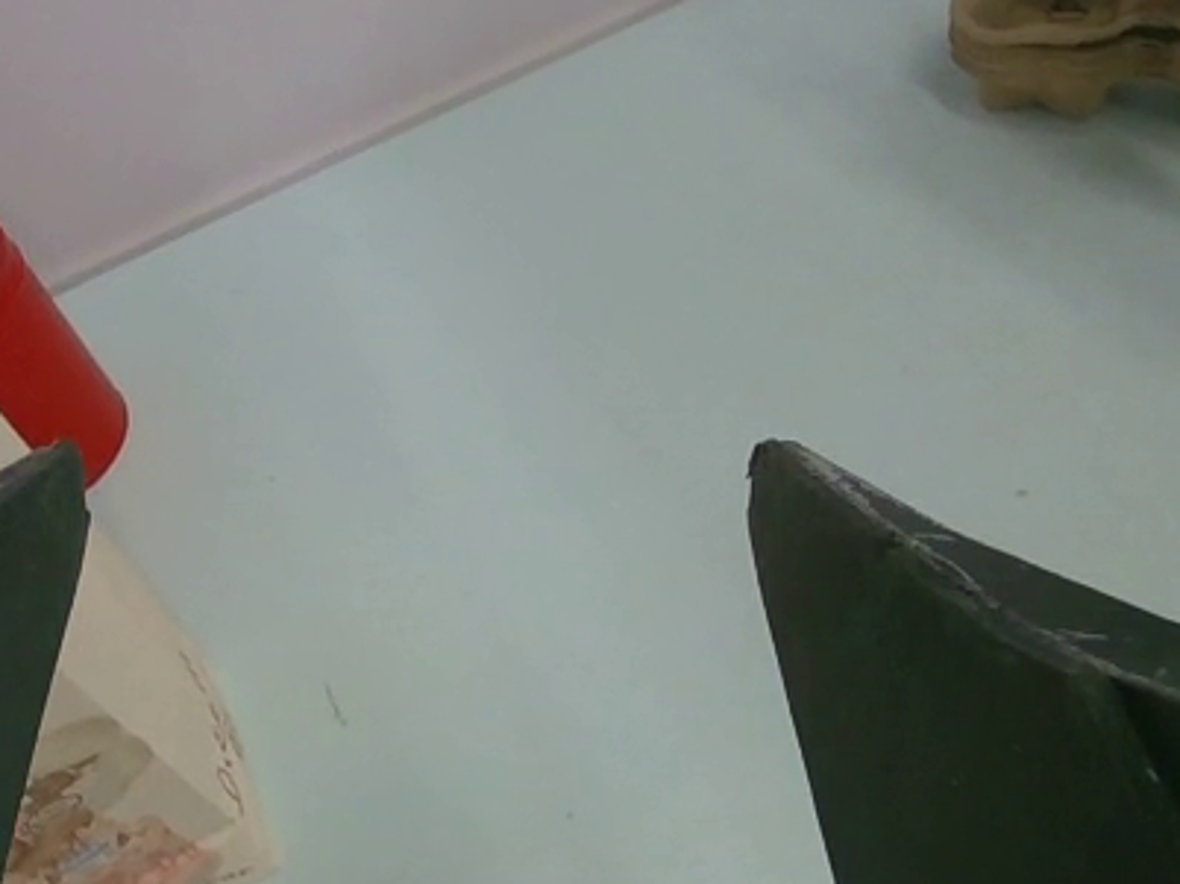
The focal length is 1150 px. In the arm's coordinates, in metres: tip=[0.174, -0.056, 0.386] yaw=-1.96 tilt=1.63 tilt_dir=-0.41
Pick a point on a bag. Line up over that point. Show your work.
Bag: at (142, 826)
Spot straight below the gripper: below the picture
Offset right in the picture ~ -0.183 m
Offset up in the picture ~ 0.069 m
Picture right, in the arm's axes = (cos(yaw), sin(yaw)) = (cos(-1.96), sin(-1.96)) = (-0.379, -0.925)
Picture up, in the arm's axes = (-sin(yaw), cos(yaw)) = (0.925, -0.379)
Move = offset right * picture right + offset up * picture up = -0.183 * (-0.379, -0.925) + 0.069 * (0.925, -0.379) = (0.133, 0.143) m
Goal = tip + move = (0.174, -0.056) + (0.133, 0.143) = (0.307, 0.087) m
Distance to move = sqrt(0.133**2 + 0.143**2) = 0.195 m
Already lined up (within 0.02 m)? 0.195 >= 0.02, so no
